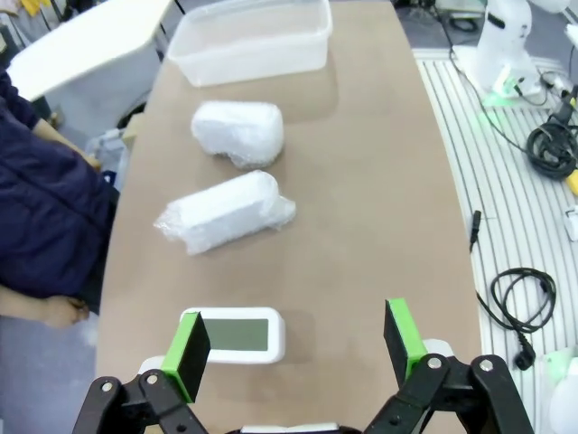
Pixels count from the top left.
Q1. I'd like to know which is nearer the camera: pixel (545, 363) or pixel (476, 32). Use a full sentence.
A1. In this photo, of pixel (545, 363) and pixel (476, 32), the one closer to the camera is pixel (545, 363).

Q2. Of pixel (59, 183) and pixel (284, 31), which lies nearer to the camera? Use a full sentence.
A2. In the depth comparison of pixel (59, 183) and pixel (284, 31), the closer one is pixel (59, 183).

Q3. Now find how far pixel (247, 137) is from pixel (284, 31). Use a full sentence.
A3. Measured point to point, pixel (284, 31) and pixel (247, 137) are 39.3 cm apart.

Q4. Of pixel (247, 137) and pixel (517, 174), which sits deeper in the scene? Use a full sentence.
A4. Ranking pixel (247, 137) and pixel (517, 174) by depth, the farther comes out as pixel (517, 174).

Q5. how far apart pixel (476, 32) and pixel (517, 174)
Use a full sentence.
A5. In the real scene, pixel (476, 32) and pixel (517, 174) are separated by 201.5 cm, point to point.

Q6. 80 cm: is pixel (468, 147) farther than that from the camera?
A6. nope

